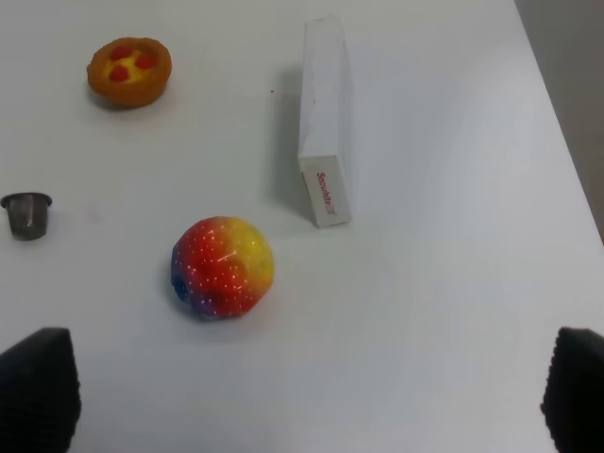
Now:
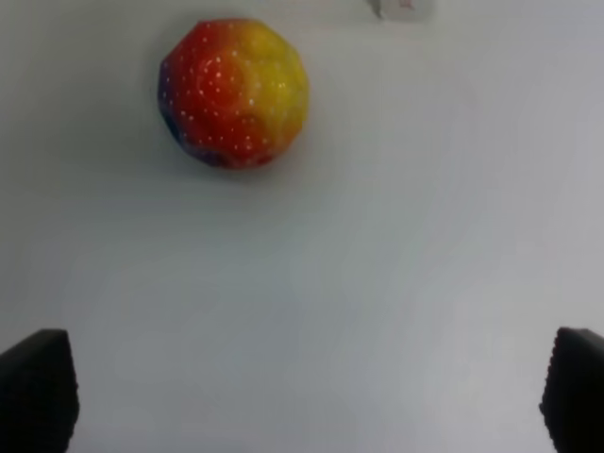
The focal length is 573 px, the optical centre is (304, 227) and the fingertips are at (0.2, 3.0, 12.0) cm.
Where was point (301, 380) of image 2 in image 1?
out of view
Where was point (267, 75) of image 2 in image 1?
[244, 238]
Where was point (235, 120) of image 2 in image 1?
[224, 266]
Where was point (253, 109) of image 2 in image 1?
[236, 257]
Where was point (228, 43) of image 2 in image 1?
[218, 224]
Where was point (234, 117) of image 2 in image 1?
[224, 263]
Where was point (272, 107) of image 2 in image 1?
[248, 255]
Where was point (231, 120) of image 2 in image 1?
[222, 266]
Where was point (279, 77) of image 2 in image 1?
[252, 240]
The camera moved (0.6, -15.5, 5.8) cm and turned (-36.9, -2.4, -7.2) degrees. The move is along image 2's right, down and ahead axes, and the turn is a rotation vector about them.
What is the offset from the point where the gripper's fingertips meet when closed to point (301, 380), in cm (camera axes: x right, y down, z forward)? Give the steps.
Match in image 1: out of view, so can't triangulate
Depth by eye ~ 28.9 cm
Right of the camera = (x - centre x) * depth / focal length = (301 - 304) * 28.9 / 573 = -0.2 cm
Down from the camera = (y - centre y) * depth / focal length = (380 - 227) * 28.9 / 573 = 7.7 cm
Offset = (right, down, depth) - fingertips = (-0.2, 7.7, 28.9) - (0.2, 3.0, 12.0) = (-0.4, 4.7, 16.9) cm
Is that point where the fingertips would close? no
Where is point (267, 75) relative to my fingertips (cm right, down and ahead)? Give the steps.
Match in image 1: (244, 238)
Lens distortion: small
Corrected for the turn = (244, 238) rotated by (36.9, 2.4, 7.2) degrees = (284, -193)
Disparity in y = -193 - 75 = -268 px
Pixels from centre = -193 - 227 = -420 px
Depth = (focal length * move down - pixels from centre * move ahead) / disparity = (573 * (-15.5) - (-420) * 5.8) / (-268) = (-8881.5 - (-2436)) / (-268) = -6445.5 / (-268) = 24.1 cm
Right of the camera = (x - centre x) * depth / focal length = (267 - 304) * 24.1 / 573 = -1.6 cm
Down from the camera = (y - centre y) * depth / focal length = (75 - 227) * 24.1 / 573 = -6.4 cm
Offset = (right, down, depth) - fingertips = (-1.6, -6.4, 24.1) - (0.2, 3.0, 12.0) = (-1.8, -9.4, 12.1) cm
Is that point where the fingertips would close? no
